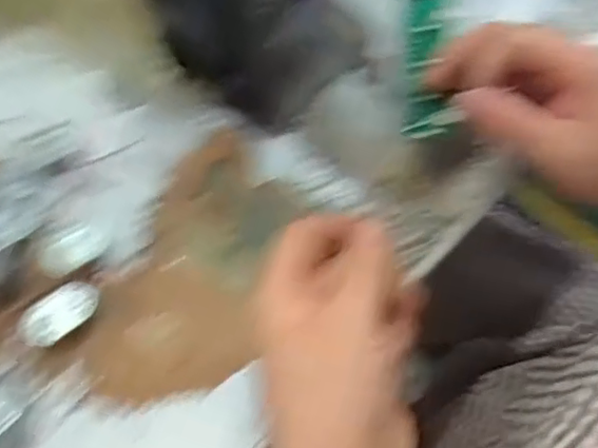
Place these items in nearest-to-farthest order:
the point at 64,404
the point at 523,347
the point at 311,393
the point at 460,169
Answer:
the point at 311,393 < the point at 64,404 < the point at 460,169 < the point at 523,347

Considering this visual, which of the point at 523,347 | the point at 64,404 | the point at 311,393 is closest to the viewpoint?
the point at 311,393

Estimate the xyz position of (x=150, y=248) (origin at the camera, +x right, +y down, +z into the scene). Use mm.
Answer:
(-78, 12, 348)

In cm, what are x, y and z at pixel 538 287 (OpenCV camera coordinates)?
(19.5, 5.1, 50.0)

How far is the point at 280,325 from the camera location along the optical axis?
0.836 ft

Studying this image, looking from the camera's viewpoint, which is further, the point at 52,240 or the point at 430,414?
the point at 430,414

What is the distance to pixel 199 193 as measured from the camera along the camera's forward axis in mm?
361

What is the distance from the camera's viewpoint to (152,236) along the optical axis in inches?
13.85

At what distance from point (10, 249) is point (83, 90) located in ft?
0.335

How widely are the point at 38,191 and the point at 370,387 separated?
216mm

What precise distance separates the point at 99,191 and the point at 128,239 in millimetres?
33

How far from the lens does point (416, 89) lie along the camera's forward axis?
32.6cm

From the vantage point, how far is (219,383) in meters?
0.321

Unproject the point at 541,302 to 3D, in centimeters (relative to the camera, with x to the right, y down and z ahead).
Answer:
(19.6, 6.3, 49.7)

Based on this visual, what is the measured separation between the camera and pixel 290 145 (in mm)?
370

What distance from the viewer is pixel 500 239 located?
50.8cm

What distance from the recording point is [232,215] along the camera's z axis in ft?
1.169

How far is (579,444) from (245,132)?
23.8cm

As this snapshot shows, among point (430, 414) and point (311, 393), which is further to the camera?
point (430, 414)

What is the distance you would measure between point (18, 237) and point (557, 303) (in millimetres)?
384

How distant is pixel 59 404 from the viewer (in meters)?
0.322

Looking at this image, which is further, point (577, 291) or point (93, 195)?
point (577, 291)

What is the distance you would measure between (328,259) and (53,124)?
19.3 cm
